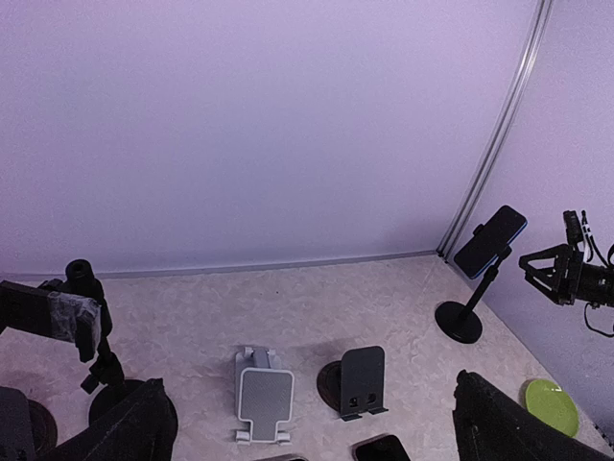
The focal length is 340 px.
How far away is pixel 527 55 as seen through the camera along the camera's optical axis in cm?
64.0

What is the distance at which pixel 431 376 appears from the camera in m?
0.514

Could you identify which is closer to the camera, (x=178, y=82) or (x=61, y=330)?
(x=61, y=330)

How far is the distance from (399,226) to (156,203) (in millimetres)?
546

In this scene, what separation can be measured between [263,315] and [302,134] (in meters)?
0.309

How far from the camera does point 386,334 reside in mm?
578

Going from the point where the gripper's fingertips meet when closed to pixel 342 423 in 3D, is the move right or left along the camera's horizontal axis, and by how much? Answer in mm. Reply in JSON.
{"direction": "right", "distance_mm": 45}

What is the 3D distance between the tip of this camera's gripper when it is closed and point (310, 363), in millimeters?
420

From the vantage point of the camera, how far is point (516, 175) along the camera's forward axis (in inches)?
29.01

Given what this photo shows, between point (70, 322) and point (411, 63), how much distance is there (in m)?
0.630

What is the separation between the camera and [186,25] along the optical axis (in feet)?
1.254

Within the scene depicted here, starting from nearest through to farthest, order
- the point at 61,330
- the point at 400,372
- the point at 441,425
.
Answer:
1. the point at 61,330
2. the point at 441,425
3. the point at 400,372

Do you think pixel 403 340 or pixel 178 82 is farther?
pixel 403 340

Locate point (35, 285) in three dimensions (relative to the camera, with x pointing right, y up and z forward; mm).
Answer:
(-450, -90, 430)

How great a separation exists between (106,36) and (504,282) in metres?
0.973

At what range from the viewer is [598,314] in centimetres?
54.0

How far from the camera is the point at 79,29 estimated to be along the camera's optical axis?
31.8 centimetres

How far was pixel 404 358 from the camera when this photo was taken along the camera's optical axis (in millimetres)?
538

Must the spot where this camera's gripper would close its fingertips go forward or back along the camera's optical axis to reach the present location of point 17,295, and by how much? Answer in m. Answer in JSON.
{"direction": "forward", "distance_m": 0.044}

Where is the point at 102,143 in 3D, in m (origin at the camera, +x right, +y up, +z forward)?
(-0.301, 0.128, 0.422)

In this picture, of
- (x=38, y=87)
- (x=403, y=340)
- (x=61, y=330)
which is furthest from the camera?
(x=403, y=340)

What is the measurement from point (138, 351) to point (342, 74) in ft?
1.741

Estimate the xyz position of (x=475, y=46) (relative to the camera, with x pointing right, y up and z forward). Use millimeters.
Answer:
(355, 391, 585)

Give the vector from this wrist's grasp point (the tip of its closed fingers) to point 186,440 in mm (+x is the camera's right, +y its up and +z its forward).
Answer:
(-146, -198, 239)

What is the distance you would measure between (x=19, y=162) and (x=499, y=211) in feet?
2.638

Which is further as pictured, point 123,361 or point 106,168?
point 106,168

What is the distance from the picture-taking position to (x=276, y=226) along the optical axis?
25.42 inches
